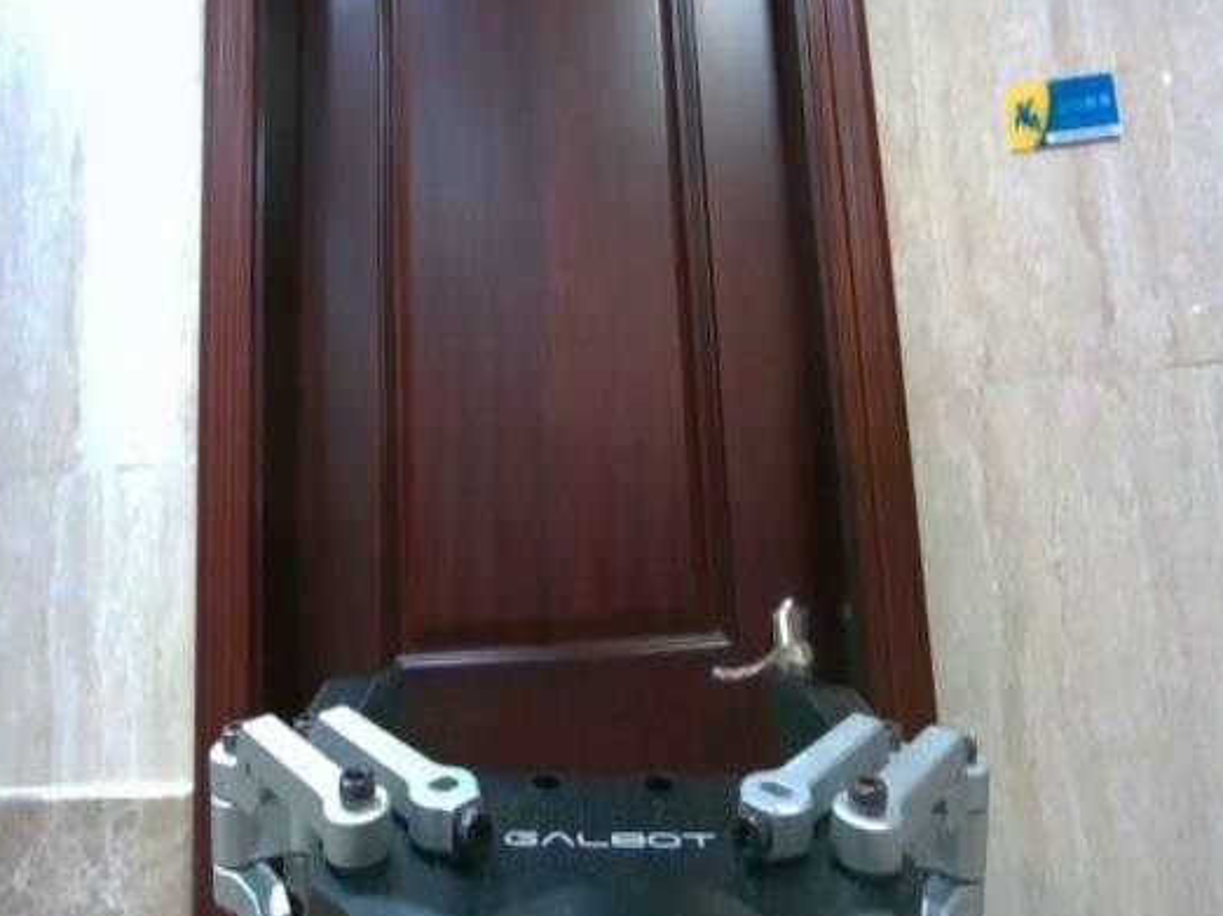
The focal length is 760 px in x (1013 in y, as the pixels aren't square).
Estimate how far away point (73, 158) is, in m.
1.008
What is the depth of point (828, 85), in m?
0.909
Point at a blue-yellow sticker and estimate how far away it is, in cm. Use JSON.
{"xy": [1060, 111], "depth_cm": 88.6}
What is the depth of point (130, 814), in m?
0.865
